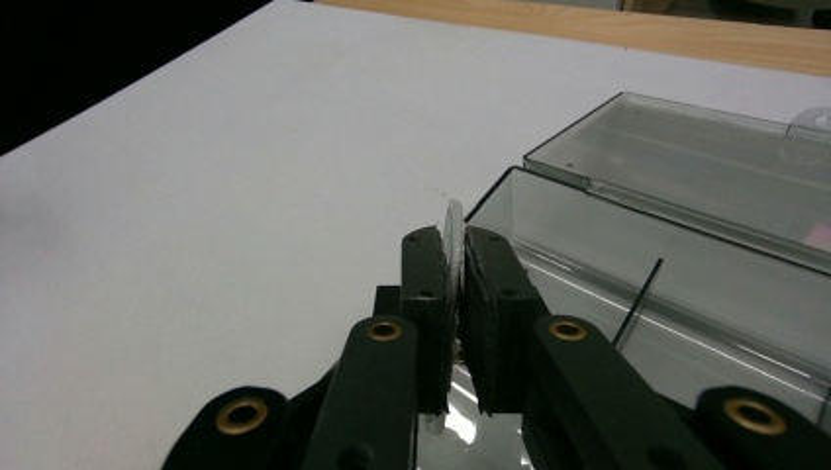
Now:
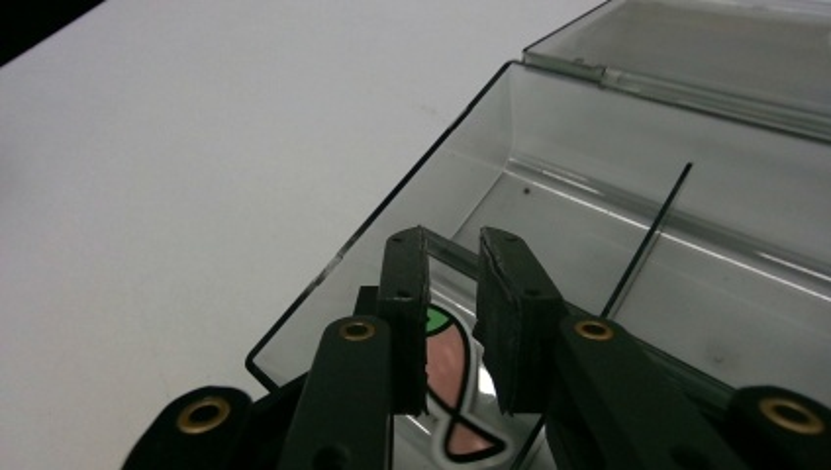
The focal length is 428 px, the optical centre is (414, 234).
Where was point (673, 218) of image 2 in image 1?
[650, 302]
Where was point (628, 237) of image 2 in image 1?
[613, 314]
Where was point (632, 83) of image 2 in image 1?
[611, 192]
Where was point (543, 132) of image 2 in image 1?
[540, 222]
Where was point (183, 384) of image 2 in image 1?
hidden
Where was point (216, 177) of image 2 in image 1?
[248, 242]
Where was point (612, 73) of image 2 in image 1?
[595, 183]
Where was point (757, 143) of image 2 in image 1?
[711, 247]
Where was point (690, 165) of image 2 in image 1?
[661, 260]
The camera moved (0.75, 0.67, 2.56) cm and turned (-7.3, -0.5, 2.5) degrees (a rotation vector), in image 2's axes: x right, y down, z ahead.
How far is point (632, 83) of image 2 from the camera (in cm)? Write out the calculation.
Match in image 1: (611, 192)
Lens distortion: small
Corrected for the turn = (611, 192) rotated by (7.3, 0.5, -2.5) degrees = (617, 127)
Disparity in y = 127 - 83 = 44 px
Pixels from centre = 127 - 234 = -107 px
Depth = (focal length × move down - pixels from centre × move ahead) / disparity = (428 × 0.67 - (-107) × 2.56) / 44 = (286.76 - (-273.92)) / 44 = 560.68 / 44 = 12.7 cm
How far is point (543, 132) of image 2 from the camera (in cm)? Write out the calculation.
Match in image 1: (540, 222)
Lens distortion: small
Corrected for the turn = (540, 222) rotated by (7.3, 0.5, -2.5) degrees = (544, 161)
Disparity in y = 161 - 132 = 29 px
Pixels from centre = 161 - 234 = -73 px
Depth = (focal length × move down - pixels from centre × move ahead) / disparity = (428 × 0.67 - (-73) × 2.56) / 29 = (286.76 - (-186.88)) / 29 = 473.64 / 29 = 16.3 cm
